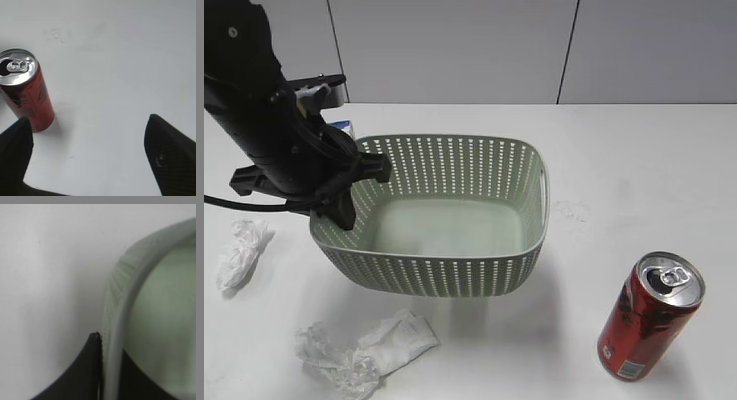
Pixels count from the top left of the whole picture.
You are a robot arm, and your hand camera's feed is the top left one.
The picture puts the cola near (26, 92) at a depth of 22.6 cm.
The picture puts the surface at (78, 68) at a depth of 39.7 cm.
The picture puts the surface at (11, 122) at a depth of 33.4 cm.
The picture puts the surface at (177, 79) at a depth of 39.6 cm.
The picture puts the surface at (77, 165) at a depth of 30.5 cm.
